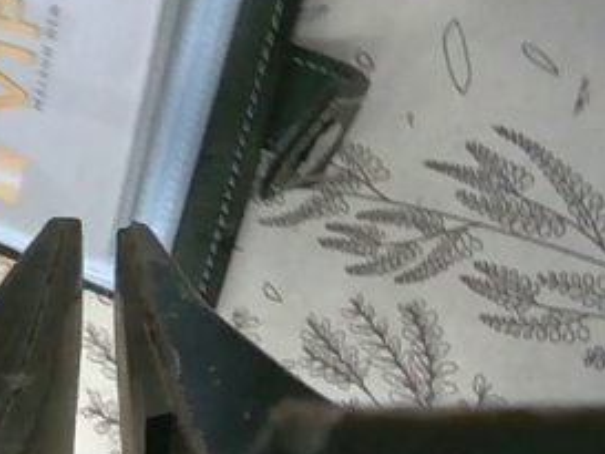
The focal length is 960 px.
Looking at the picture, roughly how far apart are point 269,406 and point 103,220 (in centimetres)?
12.1

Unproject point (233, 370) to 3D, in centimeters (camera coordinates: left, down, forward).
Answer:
(0.7, 1.3, 8.9)

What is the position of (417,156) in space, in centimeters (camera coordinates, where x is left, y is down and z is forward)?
(-2.0, -1.3, 18.5)

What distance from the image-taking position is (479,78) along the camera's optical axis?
179 mm

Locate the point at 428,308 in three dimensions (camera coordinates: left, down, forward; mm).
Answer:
(-23, 15, 192)

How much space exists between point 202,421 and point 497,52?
0.392 ft

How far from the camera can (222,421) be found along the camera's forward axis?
7.5 cm

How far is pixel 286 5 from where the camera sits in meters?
0.177

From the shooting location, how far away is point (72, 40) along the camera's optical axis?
0.184 meters

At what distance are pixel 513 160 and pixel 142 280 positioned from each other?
0.090m

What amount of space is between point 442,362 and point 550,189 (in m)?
0.039

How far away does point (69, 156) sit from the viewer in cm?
19.1

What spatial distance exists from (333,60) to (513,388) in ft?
0.227

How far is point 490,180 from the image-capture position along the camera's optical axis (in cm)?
18.4

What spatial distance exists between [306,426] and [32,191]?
6.55 inches

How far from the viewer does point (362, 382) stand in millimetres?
199

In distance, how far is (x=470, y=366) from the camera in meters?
0.193

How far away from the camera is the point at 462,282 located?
7.46 inches
